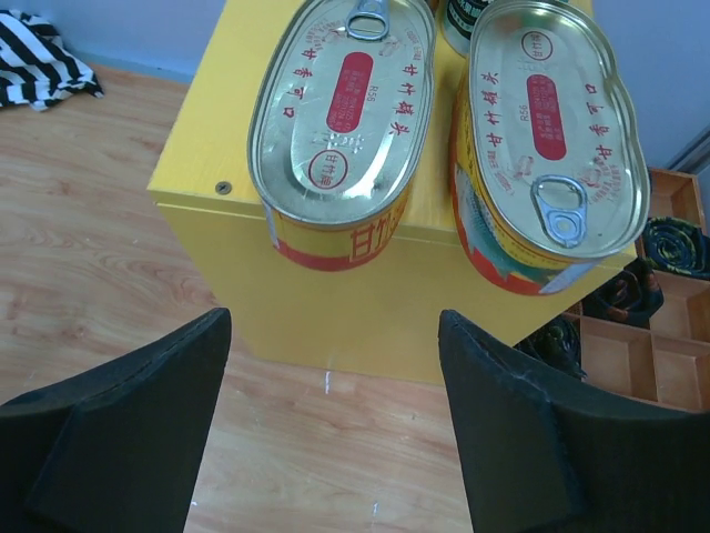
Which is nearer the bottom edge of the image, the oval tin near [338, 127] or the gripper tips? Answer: The gripper tips.
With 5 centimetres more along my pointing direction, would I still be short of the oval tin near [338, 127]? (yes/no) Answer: Yes.
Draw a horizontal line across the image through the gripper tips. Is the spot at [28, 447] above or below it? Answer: Below.
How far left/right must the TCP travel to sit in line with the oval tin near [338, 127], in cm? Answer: 0.1 centimetres right.
